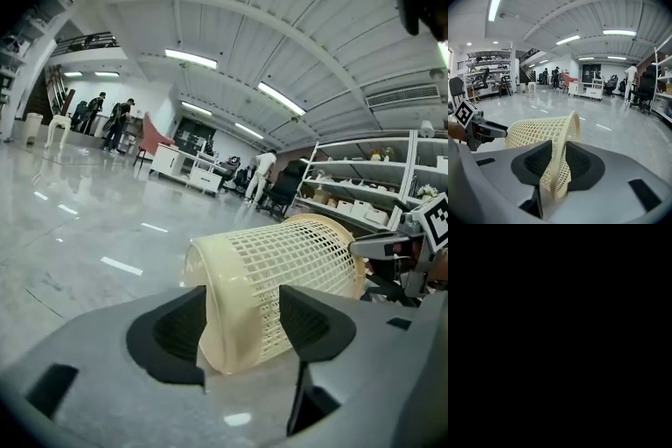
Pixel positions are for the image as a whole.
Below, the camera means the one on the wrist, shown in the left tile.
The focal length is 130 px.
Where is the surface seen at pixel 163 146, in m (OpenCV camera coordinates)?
(-0.829, -1.023, 1.587)

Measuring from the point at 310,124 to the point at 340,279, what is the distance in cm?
463.2

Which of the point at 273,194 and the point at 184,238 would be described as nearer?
the point at 184,238

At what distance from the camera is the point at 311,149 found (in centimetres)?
330.0

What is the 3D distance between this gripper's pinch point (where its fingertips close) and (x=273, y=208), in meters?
2.508

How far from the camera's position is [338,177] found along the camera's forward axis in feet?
7.048

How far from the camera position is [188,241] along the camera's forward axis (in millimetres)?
508

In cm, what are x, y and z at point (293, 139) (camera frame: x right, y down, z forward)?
(259.6, -331.0, 413.6)

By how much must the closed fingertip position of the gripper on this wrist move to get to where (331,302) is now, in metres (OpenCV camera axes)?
(0.021, -0.016, -0.067)

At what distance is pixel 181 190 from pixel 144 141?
1324 mm

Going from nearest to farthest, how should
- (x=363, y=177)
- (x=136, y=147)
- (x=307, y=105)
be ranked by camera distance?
(x=363, y=177), (x=307, y=105), (x=136, y=147)

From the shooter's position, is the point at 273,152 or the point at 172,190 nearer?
the point at 172,190

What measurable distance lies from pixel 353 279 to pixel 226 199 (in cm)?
226.6

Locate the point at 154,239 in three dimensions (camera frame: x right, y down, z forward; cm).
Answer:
(-23.4, 5.1, 42.9)

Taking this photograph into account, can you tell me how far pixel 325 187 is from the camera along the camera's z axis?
79.70 inches

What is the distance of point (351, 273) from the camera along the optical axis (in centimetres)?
16.2

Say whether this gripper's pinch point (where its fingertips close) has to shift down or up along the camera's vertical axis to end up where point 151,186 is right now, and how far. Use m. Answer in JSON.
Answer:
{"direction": "up", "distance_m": 0.397}

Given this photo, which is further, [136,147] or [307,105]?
[136,147]

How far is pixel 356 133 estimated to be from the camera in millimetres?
1728

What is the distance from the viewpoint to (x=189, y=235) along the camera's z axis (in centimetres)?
55.2

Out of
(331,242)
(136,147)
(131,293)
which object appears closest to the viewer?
(331,242)

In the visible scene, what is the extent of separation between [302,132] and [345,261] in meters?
5.089

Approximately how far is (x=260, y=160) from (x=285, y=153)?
250.4cm

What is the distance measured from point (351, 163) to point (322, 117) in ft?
6.701

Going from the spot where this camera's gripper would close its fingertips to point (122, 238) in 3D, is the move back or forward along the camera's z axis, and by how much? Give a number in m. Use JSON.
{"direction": "forward", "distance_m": 0.254}

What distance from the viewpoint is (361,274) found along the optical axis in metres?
0.161

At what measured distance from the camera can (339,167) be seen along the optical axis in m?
1.773
